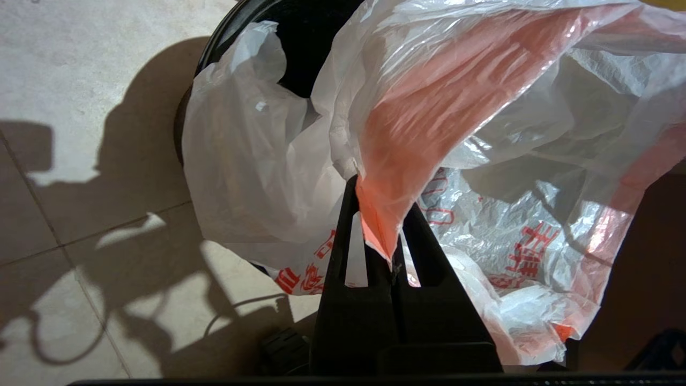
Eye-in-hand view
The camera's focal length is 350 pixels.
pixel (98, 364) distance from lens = 45.9 centimeters
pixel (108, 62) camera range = 42.6 centimeters
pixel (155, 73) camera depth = 45.5 centimeters
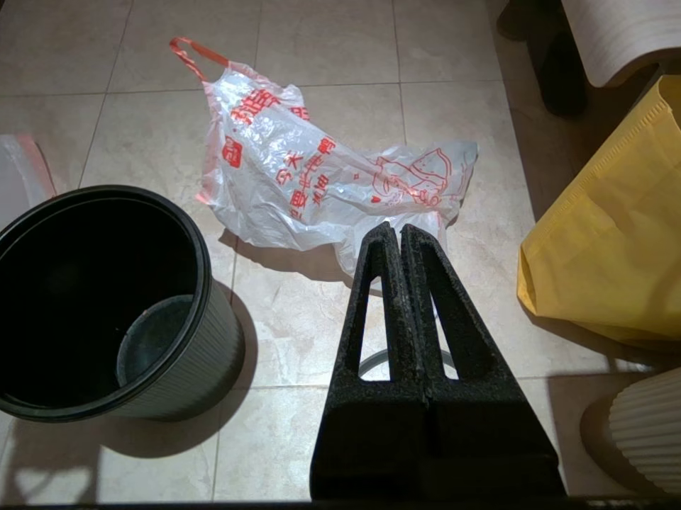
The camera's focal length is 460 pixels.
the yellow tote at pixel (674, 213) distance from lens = 44.7 centimeters
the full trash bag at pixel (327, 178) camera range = 62.7 centimeters
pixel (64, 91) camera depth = 92.9 centimeters
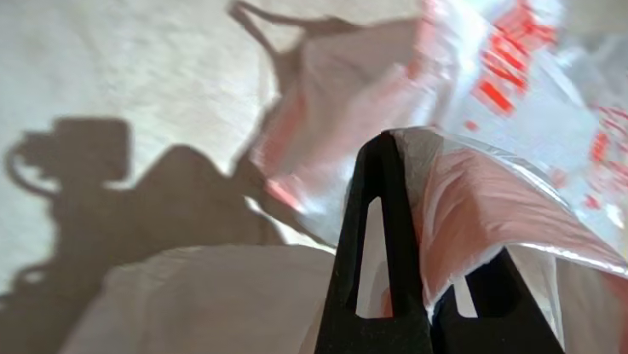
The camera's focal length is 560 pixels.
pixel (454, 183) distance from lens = 10.8 centimeters
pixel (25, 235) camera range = 46.9 centimeters
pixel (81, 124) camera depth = 47.1 centimeters
